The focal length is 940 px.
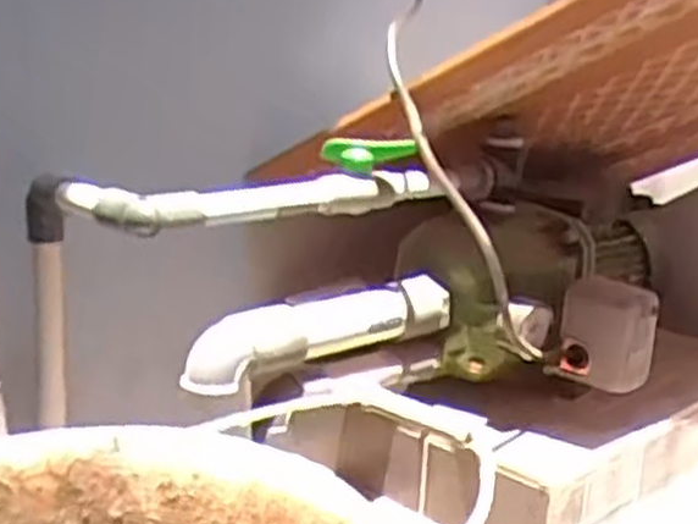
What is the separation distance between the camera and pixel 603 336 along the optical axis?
32.87 inches

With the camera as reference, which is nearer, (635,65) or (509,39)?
(509,39)

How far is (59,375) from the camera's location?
31.05 inches

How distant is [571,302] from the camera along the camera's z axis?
833 millimetres

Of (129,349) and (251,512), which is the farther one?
(129,349)

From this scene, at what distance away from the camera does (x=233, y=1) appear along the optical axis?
41.29 inches

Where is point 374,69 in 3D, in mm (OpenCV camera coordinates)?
(27, -206, 1009)

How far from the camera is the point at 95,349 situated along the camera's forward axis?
3.021 ft

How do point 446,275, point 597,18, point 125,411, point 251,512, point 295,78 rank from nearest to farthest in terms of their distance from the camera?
point 251,512 < point 597,18 < point 446,275 < point 125,411 < point 295,78

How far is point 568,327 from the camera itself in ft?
2.784

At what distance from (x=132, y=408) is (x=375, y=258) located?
29.2 cm

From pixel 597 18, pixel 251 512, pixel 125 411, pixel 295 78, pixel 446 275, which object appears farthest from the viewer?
pixel 295 78

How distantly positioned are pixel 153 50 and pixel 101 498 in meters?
0.797

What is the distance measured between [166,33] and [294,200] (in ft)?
1.669

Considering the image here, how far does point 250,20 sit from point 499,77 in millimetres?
344

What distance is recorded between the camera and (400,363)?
83.3 centimetres

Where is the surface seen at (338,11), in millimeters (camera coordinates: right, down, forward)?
(-10, -255, 964)

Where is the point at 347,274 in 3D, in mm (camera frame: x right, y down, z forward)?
(-2, 13, 984)

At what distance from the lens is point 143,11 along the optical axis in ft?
3.755

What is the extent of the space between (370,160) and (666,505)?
1.735ft

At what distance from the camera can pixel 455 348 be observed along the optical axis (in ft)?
2.819

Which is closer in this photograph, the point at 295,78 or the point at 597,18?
the point at 597,18

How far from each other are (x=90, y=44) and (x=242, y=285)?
0.452 metres
